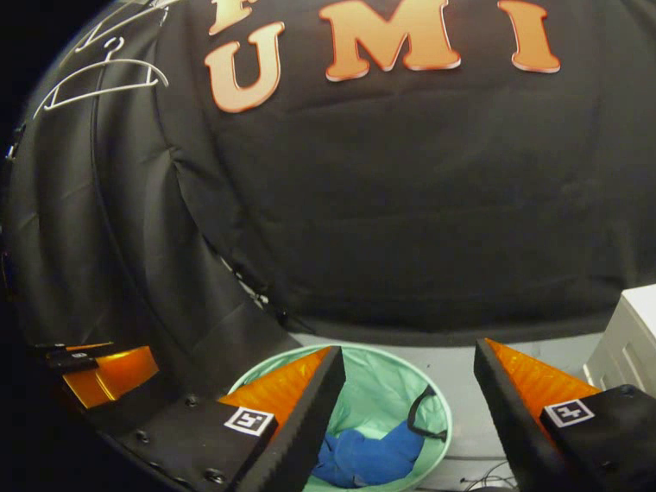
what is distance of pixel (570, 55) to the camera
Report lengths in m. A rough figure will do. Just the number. 0.37
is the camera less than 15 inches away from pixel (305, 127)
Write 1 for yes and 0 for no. 0
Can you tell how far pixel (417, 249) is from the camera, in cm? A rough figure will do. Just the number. 86
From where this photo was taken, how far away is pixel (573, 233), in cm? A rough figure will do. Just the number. 64
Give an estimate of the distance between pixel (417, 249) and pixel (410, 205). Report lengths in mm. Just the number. 176
